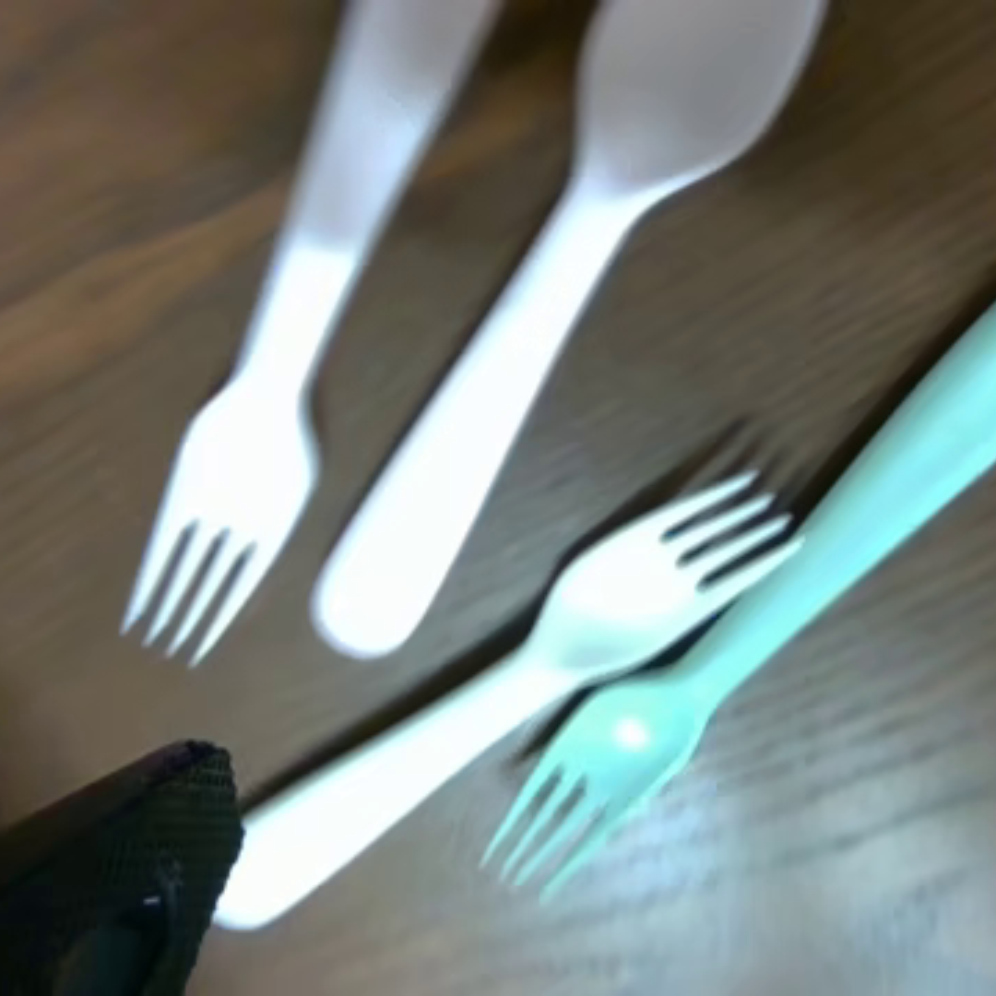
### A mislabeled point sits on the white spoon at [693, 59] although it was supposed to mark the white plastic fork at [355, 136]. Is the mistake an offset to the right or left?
right

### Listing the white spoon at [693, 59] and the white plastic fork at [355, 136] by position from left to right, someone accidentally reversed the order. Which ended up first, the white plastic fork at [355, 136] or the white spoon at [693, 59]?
the white spoon

